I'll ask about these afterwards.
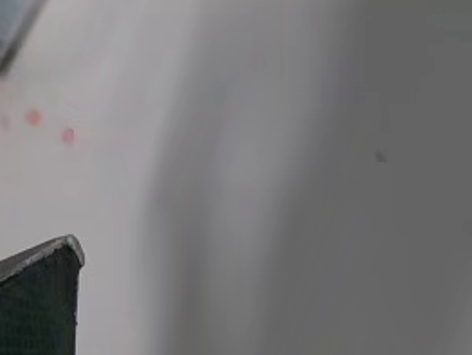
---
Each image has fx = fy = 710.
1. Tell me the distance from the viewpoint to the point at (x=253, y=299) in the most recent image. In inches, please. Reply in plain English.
Roughly 6.0 inches from the viewpoint.
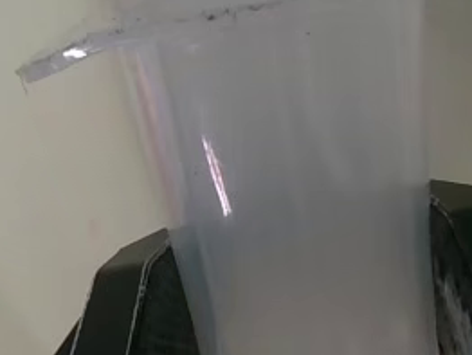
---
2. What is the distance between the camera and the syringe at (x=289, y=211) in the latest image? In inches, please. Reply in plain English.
That's 3.2 inches.
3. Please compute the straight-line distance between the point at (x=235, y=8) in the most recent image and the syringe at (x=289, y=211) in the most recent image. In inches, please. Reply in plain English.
Best guess: 0.9 inches.
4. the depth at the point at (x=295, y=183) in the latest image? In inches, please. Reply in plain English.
3.1 inches from the camera.
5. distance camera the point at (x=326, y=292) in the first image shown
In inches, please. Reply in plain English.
Depth: 5.8 inches.
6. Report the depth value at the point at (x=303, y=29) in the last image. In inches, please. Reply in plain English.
I'd say 2.9 inches.
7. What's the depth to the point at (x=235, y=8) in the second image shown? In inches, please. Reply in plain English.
Approximately 3.0 inches.
